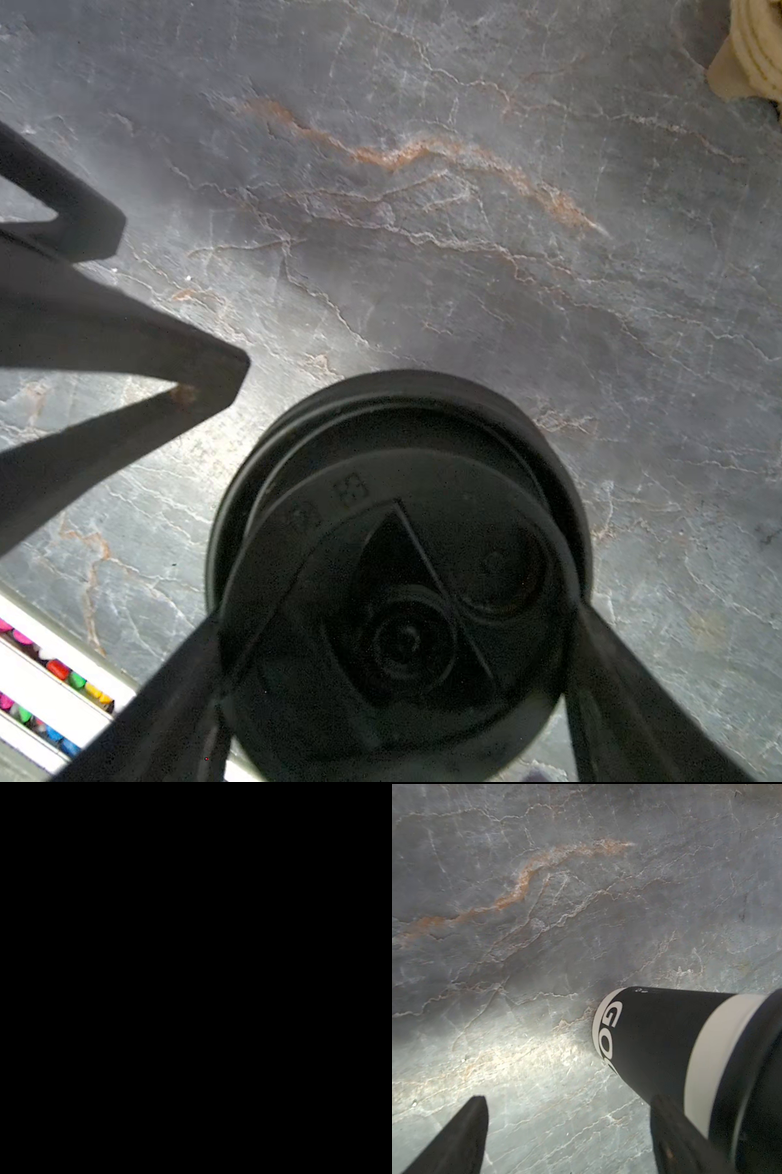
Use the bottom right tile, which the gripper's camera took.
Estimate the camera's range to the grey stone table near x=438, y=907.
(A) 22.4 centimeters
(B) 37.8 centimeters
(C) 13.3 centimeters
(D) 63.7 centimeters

C

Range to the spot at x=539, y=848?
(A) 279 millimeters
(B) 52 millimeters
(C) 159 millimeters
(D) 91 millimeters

C

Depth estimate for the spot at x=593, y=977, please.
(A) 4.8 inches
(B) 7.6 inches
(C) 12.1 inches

B

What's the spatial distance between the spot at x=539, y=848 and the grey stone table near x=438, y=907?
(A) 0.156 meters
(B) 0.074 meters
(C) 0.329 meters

B

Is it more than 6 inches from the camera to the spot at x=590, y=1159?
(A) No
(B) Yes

B

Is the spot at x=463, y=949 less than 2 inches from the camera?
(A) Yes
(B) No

B

